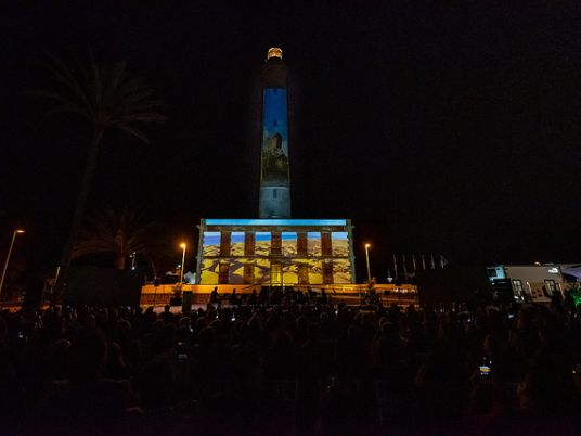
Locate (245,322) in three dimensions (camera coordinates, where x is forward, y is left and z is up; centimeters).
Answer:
(775, 113, -260)

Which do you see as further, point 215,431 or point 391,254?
point 391,254

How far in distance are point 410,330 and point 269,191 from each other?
35349 mm

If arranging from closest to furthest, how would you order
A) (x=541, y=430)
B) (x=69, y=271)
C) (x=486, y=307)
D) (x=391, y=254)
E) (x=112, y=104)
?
(x=541, y=430), (x=486, y=307), (x=69, y=271), (x=112, y=104), (x=391, y=254)

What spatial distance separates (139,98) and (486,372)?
77.1 feet

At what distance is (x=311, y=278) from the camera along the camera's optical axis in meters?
33.3

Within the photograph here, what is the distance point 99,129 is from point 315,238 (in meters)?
22.5

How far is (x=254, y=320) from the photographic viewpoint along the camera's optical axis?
680 cm

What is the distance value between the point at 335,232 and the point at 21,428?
107 feet

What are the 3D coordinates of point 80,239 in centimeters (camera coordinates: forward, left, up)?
(3448, 2354, -238)

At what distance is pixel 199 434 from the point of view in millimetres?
3527

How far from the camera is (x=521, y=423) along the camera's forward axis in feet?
10.9

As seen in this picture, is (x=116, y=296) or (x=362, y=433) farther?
(x=116, y=296)

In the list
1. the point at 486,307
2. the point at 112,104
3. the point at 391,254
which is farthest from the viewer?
the point at 391,254

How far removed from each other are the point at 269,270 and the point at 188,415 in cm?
2962

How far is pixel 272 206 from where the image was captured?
40573mm

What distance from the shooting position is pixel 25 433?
3298 millimetres

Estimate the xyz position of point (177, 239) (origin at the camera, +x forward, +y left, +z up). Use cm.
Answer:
(4303, 1575, -294)

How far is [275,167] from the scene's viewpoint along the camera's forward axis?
4205 centimetres

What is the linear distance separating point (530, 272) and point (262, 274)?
26.7 metres

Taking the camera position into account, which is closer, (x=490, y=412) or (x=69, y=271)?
(x=490, y=412)

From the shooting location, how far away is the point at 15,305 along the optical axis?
21278 mm

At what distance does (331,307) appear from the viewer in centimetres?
1299
